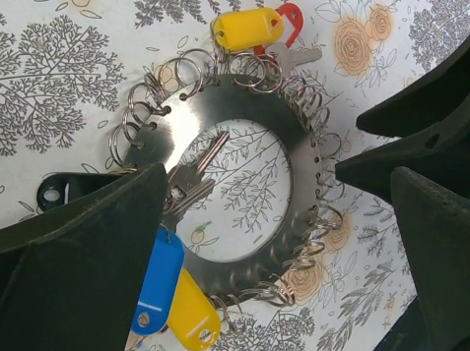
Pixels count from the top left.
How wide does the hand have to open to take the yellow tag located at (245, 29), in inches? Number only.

0.8

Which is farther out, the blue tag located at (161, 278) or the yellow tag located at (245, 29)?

yellow tag

